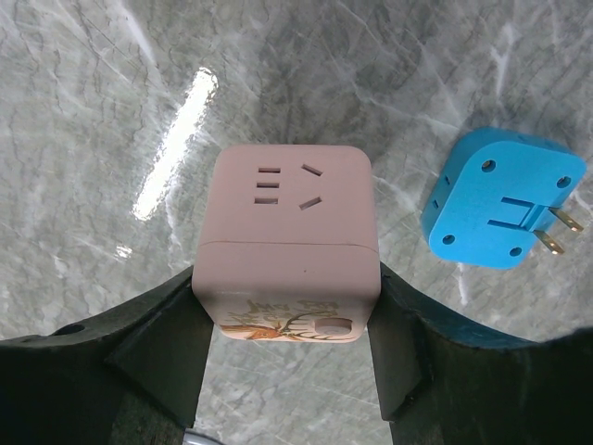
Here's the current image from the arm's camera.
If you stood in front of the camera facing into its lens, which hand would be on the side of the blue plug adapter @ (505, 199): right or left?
Left.
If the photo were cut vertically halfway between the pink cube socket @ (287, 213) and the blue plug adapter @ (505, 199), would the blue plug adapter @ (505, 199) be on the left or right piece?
Right.
